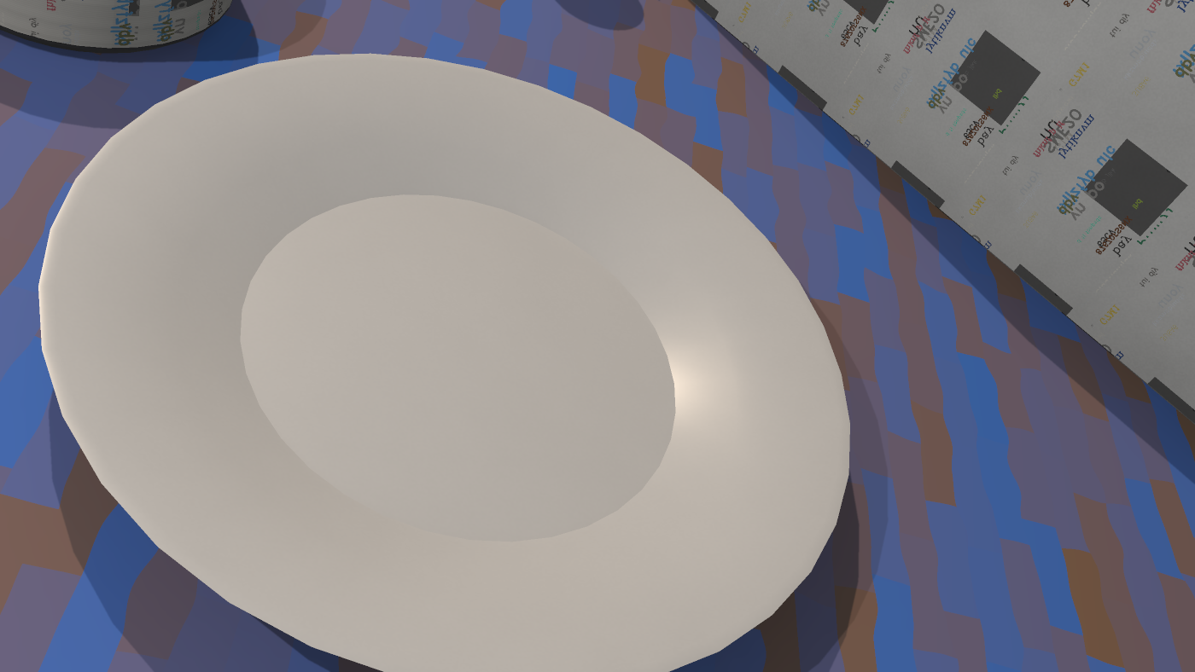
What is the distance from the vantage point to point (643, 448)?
285 mm

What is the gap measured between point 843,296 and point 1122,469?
3.87 inches

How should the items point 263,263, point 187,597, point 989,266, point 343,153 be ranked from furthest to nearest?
1. point 989,266
2. point 343,153
3. point 263,263
4. point 187,597

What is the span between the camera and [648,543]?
26.0cm

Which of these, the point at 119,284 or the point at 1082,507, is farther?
the point at 1082,507

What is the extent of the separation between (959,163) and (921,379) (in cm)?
9.4

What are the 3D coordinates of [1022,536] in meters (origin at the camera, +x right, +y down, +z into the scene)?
(0.116, 0.055, 0.316)

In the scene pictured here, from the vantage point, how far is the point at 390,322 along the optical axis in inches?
11.17

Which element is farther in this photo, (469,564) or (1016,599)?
(1016,599)

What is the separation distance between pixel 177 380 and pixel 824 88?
268 millimetres

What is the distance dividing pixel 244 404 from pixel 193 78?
0.119 metres

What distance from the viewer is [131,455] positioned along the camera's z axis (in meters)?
0.222

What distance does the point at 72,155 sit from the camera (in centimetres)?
29.0

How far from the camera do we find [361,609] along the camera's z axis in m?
0.219

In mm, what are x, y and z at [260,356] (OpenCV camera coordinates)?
(-77, 5, 264)

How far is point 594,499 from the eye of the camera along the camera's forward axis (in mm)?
269

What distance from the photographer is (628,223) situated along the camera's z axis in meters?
0.331

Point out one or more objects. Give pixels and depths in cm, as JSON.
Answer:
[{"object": "plate", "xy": [443, 370], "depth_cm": 27.9}]
